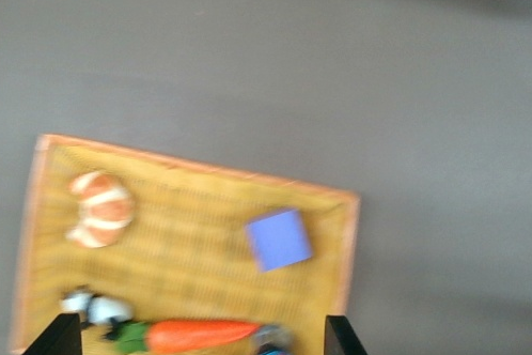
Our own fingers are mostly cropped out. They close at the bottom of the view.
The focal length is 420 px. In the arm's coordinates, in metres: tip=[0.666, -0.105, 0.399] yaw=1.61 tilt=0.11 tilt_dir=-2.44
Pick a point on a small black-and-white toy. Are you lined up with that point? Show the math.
Small black-and-white toy: pixel (94, 305)
Going straight down, the gripper lands at: (242, 229)
Error right in the image ≈ -0.196 m
Error up in the image ≈ -0.096 m
Image right, in the arm's axes = (cos(yaw), sin(yaw)) = (cos(1.61), sin(1.61)) = (-0.039, 0.999)
Image up, in the arm's axes = (-sin(yaw), cos(yaw)) = (-0.999, -0.039)
Move = error right · image right + error up · image up = -0.196 · (-0.039, 0.999) + (-0.096) · (-0.999, -0.039) = (0.104, -0.192) m
Target = tip + move = (0.666, -0.105) + (0.104, -0.192) = (0.770, -0.297) m
Length of the move = √(0.104² + (-0.192)²) = 0.218 m
Lined up (within 0.02 m)? 0.218 ≥ 0.02, so no
